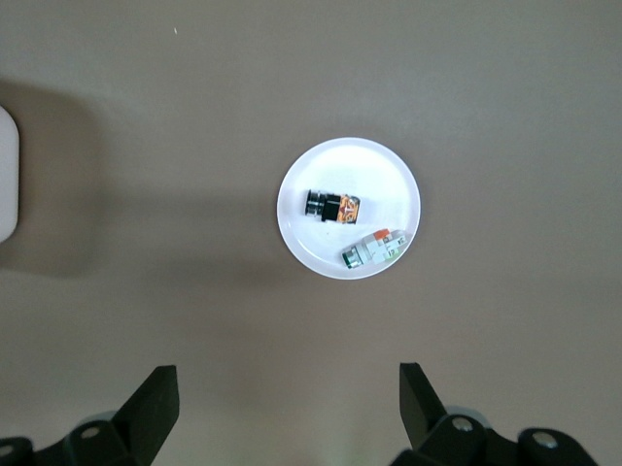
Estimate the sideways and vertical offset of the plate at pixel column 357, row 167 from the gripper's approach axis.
Right 0.071 m / up 0.108 m
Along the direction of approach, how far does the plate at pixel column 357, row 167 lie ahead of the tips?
0.336 m
